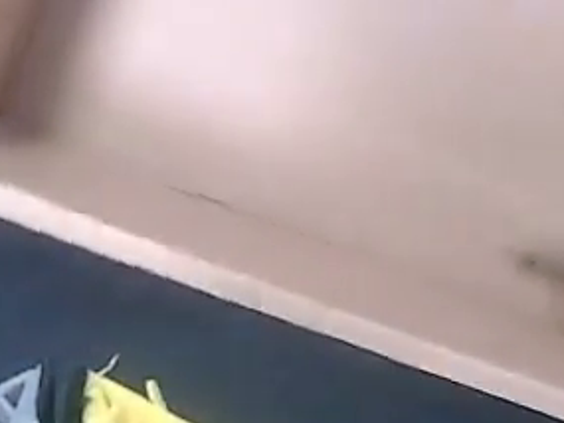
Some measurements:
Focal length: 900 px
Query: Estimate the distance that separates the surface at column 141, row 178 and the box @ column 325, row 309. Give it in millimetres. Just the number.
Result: 62
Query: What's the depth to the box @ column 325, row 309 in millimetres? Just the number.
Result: 177
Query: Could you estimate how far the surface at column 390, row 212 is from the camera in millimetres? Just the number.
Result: 225
